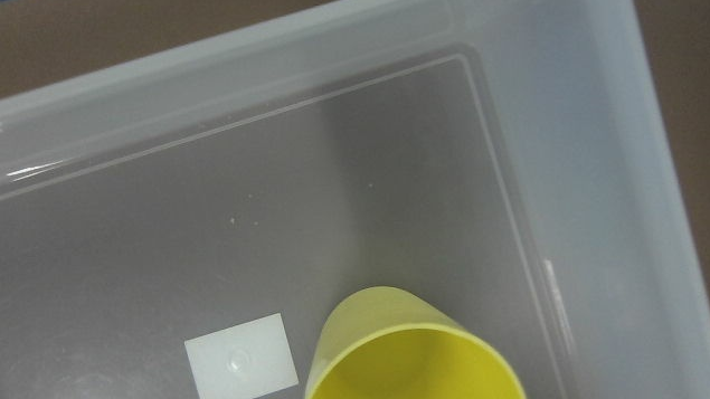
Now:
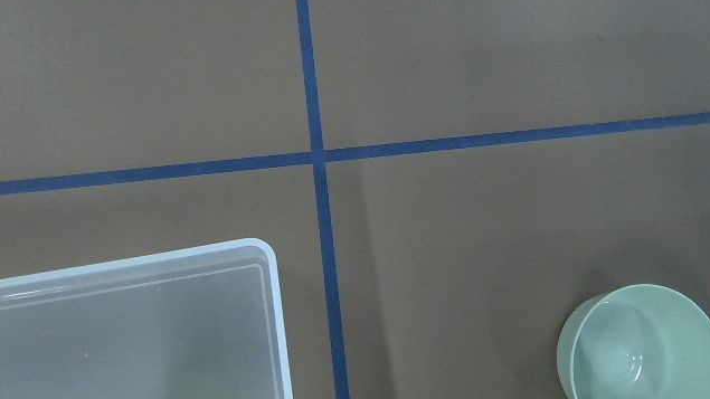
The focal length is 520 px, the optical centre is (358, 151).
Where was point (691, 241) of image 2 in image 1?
out of view
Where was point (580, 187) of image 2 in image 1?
out of view
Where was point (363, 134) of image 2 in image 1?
out of view
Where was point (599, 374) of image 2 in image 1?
out of view
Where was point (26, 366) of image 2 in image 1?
[145, 250]
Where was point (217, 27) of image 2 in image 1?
out of view
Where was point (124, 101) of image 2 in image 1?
out of view
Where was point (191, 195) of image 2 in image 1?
out of view
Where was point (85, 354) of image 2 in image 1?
[231, 221]
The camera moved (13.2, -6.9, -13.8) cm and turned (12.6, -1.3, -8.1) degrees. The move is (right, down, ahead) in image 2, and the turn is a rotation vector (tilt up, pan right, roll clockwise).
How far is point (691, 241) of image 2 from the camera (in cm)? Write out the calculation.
Match in image 1: out of view, so can't triangulate
Depth by eye ≈ 43.2 cm
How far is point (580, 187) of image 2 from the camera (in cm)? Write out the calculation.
Match in image 1: out of view, so can't triangulate
Depth by eye ≈ 43.1 cm
